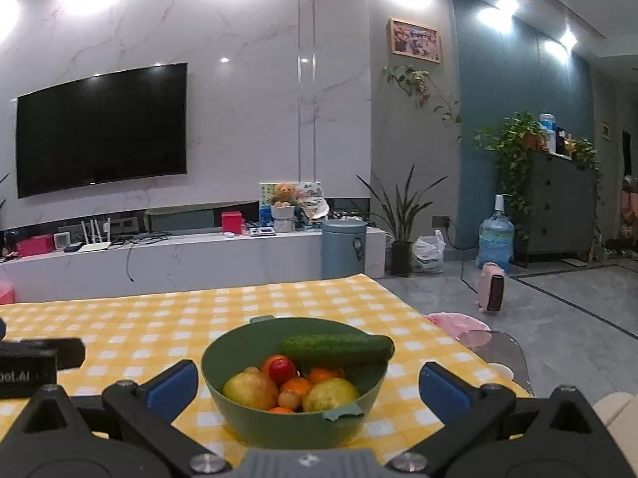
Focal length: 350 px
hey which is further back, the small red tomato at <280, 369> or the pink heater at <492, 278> The pink heater
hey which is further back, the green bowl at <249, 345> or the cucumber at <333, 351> The green bowl
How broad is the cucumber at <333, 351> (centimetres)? 3.8 centimetres
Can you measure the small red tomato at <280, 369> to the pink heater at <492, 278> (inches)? 58.8 inches
